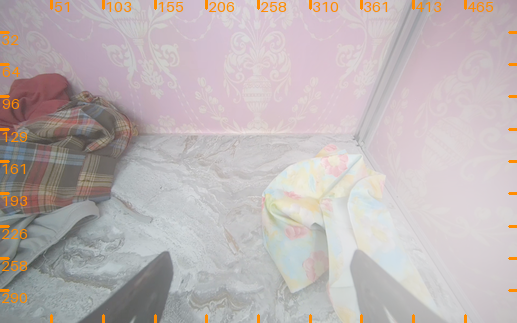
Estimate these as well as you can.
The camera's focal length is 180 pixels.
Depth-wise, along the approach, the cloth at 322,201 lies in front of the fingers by 17.3cm.
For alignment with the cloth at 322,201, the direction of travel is right.
